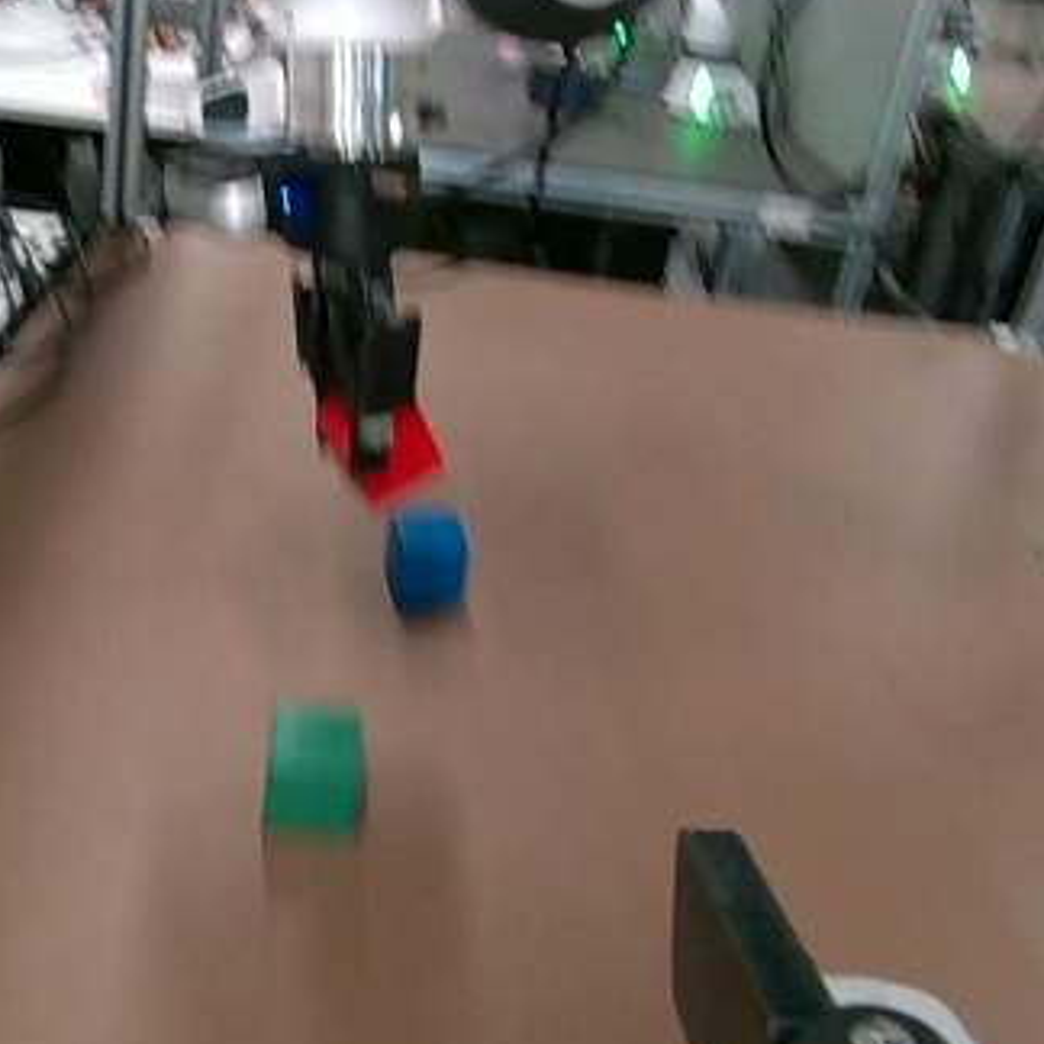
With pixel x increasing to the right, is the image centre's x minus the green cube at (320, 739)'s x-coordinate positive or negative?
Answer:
positive
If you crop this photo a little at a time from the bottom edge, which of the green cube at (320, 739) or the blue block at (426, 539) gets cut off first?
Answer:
the green cube
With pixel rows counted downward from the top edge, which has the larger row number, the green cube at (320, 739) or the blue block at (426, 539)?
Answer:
the green cube
